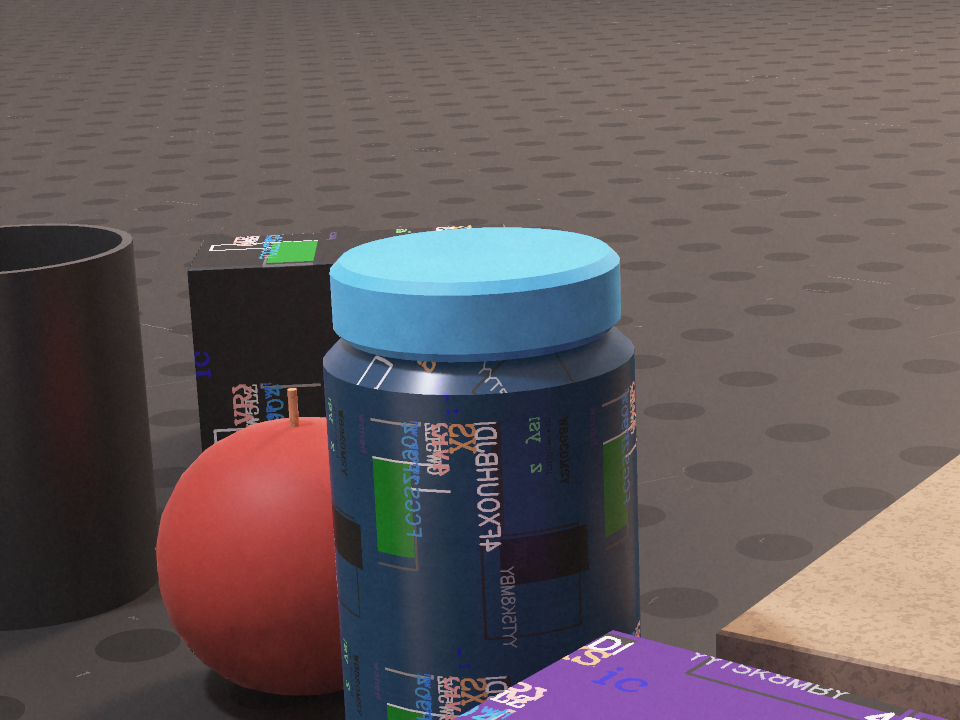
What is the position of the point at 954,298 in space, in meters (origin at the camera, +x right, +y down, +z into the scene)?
(0.230, -0.030, 0.926)

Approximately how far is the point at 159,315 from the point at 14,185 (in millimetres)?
475

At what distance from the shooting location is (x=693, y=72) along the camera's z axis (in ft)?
6.284

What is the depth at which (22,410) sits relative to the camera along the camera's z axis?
1.809 ft

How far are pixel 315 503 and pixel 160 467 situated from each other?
248mm

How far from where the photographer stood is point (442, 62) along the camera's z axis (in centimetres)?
211.3

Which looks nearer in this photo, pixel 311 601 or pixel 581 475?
pixel 581 475

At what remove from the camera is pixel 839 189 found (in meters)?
1.232

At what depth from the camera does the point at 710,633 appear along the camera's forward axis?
0.543 meters

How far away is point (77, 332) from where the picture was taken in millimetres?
555

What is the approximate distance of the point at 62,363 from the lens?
0.554 m

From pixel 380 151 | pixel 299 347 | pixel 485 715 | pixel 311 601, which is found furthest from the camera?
pixel 380 151

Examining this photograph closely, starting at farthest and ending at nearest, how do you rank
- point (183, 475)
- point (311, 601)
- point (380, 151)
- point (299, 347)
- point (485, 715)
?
point (380, 151), point (299, 347), point (183, 475), point (311, 601), point (485, 715)

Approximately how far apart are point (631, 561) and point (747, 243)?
28.25 inches

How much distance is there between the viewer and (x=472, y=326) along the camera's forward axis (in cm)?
34.7

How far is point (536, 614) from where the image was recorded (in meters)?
0.360

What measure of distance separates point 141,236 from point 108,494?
621 millimetres

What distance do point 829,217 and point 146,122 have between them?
2.537 feet

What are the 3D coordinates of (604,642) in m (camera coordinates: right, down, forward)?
(0.022, 0.050, 0.340)

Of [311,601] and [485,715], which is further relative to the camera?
[311,601]

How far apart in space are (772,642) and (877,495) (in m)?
0.261

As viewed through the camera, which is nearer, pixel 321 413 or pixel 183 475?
pixel 183 475

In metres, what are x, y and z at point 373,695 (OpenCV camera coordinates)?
(-0.021, 0.066, 0.374)
